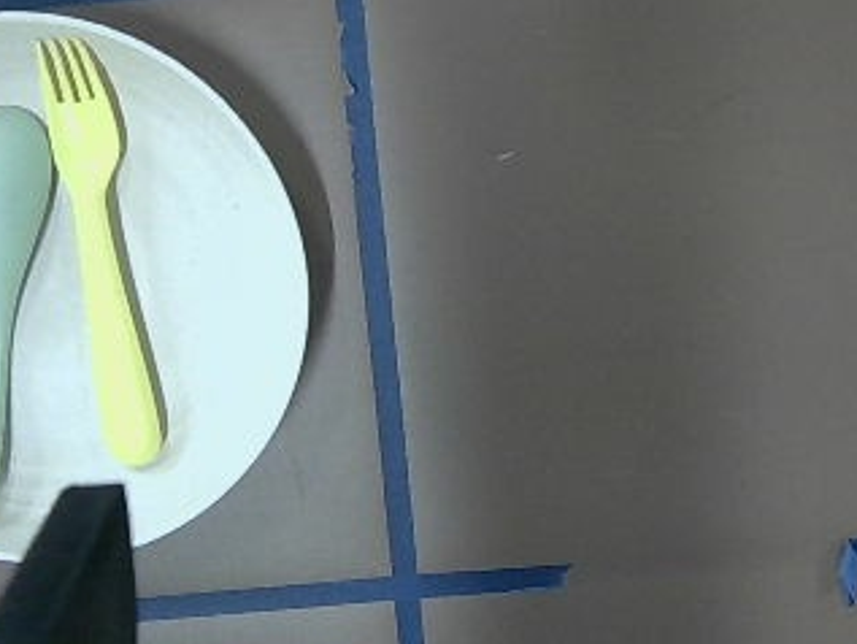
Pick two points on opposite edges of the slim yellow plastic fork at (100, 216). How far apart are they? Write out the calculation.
Real size: about 15.5 cm
Edge pixels: (69, 39), (144, 463)
Size in pixels = sqrt((144 - 69)^2 + (463 - 39)^2) = 431 px
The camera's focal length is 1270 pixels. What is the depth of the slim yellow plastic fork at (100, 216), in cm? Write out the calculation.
Distance = focal length * real size / size in pixels = 1270 * 15.5 / 431 = 45.7 cm
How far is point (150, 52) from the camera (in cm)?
43.4
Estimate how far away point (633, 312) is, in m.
0.47
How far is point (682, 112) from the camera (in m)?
0.45
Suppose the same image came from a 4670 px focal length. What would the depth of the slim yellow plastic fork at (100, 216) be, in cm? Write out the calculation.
Distance = focal length * real size / size in pixels = 4670 * 15.5 / 431 = 167.9 cm
